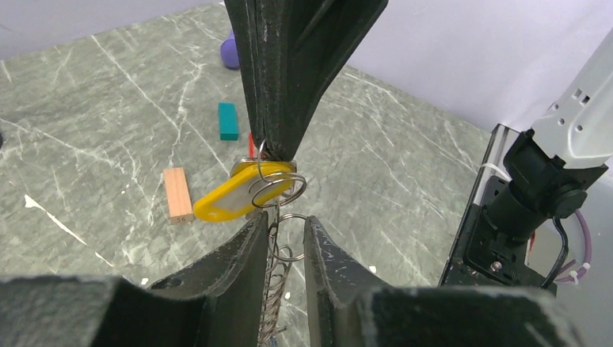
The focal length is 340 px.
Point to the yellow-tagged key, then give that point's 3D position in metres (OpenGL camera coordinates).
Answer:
(234, 198), at (-0.028, -0.010, -0.134)

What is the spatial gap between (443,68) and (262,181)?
0.67 meters

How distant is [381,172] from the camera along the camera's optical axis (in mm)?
517

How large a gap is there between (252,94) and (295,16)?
1.08 inches

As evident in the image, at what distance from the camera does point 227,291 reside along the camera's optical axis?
0.230 feet

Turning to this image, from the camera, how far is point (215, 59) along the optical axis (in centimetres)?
65.0

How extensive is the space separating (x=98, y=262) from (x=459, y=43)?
67.5 cm

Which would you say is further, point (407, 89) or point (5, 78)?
point (407, 89)

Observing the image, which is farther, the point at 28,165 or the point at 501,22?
the point at 501,22

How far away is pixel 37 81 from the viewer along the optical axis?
504 mm

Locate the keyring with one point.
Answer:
(274,273)

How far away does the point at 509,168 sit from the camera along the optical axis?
42.1cm

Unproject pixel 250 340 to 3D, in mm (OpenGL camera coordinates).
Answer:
(-17, -51, -102)

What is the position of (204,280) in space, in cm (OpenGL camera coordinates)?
(-2.3, -2.4, -7.7)

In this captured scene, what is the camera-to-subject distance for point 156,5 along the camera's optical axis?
0.71 m

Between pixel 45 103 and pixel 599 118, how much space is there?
0.66 m

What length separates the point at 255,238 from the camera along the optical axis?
0.11m

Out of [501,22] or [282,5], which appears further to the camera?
[501,22]

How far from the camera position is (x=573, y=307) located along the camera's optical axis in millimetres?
408
